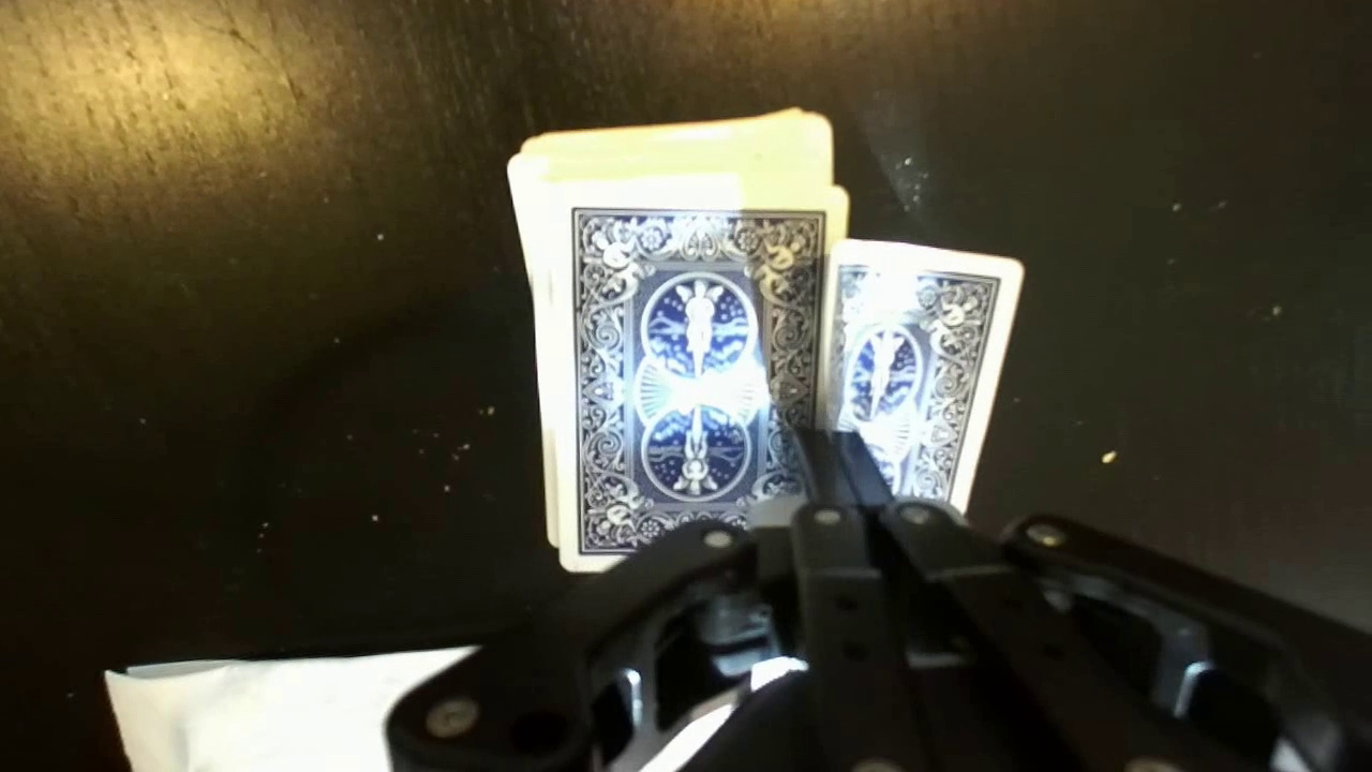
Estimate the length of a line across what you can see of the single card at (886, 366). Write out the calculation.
Real size ~ 4.1 cm
Edge pixels: (826, 355), (995, 386)
Size in pixels = sqrt((995 - 826)**2 + (386 - 355)**2) = 172 px
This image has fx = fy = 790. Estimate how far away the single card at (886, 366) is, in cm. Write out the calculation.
Depth = focal length * real size / size in pixels = 790 * 4.1 / 172 = 18.8 cm
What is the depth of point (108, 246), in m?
0.168
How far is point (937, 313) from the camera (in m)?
0.176
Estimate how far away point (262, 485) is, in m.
0.185
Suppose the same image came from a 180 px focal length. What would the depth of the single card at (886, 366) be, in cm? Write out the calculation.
Depth = focal length * real size / size in pixels = 180 * 4.1 / 172 = 4.3 cm
